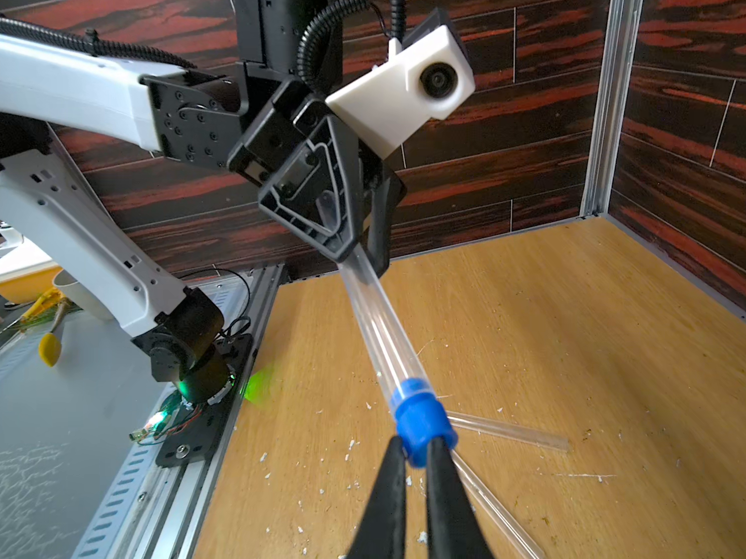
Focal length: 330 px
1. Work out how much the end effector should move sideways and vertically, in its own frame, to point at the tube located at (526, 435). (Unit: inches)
The gripper should go 5.2 in right and 9.7 in down.
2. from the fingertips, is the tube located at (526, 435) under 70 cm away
Yep.
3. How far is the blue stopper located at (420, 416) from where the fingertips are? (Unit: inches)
Distance is 0.4 in.
